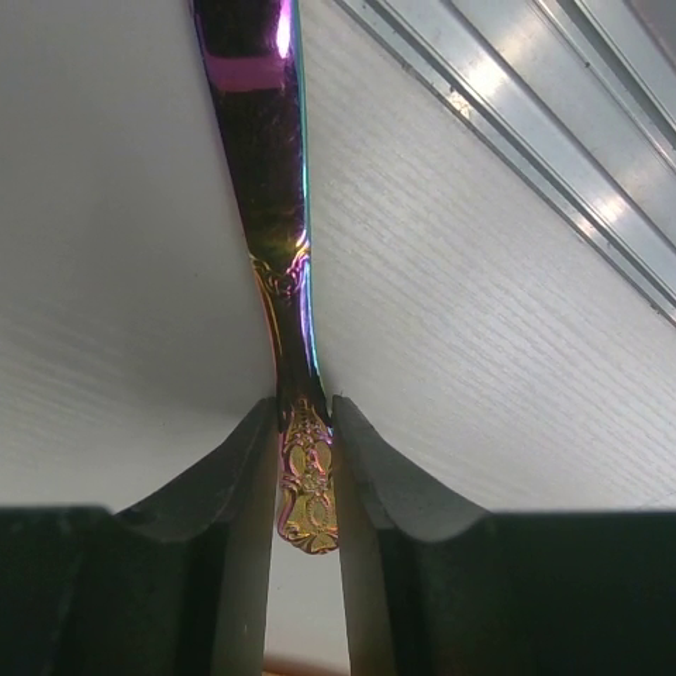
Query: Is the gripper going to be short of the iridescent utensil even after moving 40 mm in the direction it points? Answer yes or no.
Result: no
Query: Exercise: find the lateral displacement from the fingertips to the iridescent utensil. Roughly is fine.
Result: 9 mm left, approximately.
